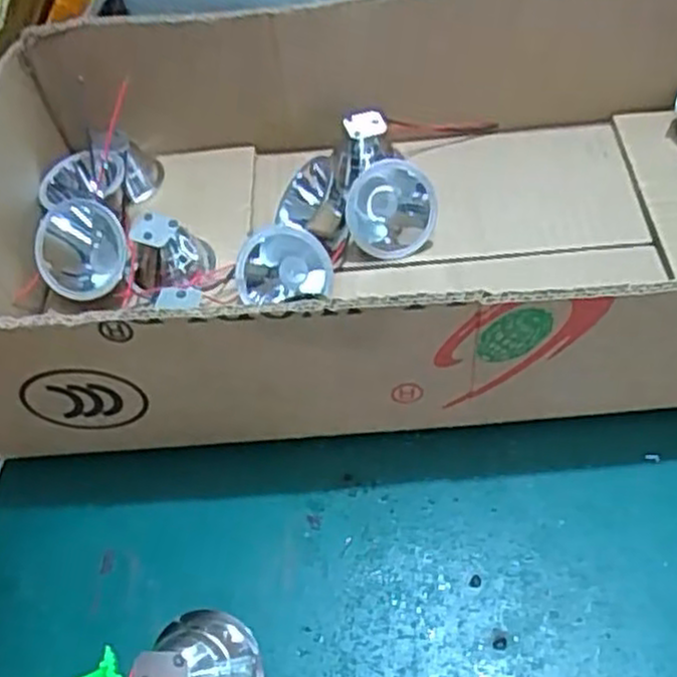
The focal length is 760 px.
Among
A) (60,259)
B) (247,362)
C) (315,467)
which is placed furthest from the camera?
(60,259)

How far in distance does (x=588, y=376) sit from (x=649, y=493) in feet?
0.179

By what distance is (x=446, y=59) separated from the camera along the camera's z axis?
0.435 metres

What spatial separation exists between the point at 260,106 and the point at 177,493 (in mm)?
229

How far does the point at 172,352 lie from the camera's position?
28.3cm

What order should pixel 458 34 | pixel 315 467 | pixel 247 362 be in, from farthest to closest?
pixel 458 34 > pixel 315 467 > pixel 247 362

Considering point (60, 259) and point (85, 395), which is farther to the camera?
point (60, 259)

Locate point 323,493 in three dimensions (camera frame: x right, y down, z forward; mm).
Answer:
(-6, 67, 311)

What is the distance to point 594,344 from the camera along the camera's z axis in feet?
0.942

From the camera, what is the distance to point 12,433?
31.7 cm

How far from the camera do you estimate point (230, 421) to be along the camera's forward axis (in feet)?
1.032

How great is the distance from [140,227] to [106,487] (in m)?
0.129

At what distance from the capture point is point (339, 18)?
426 millimetres

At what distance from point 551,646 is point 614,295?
0.126m

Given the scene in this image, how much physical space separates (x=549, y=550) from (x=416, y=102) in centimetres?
26.4

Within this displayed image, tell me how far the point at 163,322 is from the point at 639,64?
0.304m

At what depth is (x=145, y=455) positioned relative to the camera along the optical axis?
328mm

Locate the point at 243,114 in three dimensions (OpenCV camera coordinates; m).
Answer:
(-0.049, -0.114, 0.452)

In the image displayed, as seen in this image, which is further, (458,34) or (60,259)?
(458,34)

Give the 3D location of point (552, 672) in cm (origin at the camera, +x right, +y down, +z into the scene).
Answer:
(7.7, 12.0, 24.8)

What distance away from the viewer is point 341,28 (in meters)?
0.425

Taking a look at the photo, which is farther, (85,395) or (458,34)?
(458,34)

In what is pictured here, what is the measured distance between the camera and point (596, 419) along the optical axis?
1.056 feet
